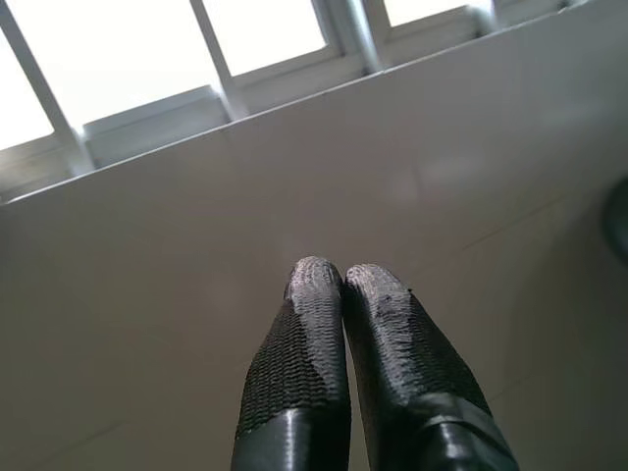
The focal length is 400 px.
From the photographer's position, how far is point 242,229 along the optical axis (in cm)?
39.5

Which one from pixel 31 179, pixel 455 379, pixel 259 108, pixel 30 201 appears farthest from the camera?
pixel 259 108

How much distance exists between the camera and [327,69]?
485 millimetres

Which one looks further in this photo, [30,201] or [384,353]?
[30,201]

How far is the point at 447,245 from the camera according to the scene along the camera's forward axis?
1.613ft

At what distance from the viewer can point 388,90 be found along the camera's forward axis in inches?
16.69

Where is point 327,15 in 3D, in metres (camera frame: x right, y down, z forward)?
(0.013, -0.267, 0.480)

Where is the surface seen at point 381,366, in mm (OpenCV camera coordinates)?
(10, 21, 64)

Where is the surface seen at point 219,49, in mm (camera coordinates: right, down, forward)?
(-107, -205, 436)

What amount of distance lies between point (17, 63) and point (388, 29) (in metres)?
0.414

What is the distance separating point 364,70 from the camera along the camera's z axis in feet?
1.636

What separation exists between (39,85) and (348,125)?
0.312m

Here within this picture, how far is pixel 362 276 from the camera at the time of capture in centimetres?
8.6

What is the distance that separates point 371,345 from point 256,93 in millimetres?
441

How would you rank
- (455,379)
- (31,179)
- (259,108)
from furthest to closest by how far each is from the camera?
(259,108) → (31,179) → (455,379)

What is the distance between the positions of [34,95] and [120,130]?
0.083m

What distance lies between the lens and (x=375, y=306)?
0.074 m

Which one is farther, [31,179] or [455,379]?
[31,179]

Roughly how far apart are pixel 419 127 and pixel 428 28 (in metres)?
0.174

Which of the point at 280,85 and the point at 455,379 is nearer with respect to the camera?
the point at 455,379

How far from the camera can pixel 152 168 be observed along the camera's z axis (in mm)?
362

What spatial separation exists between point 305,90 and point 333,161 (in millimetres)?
121

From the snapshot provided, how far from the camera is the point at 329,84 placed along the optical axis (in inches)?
19.21
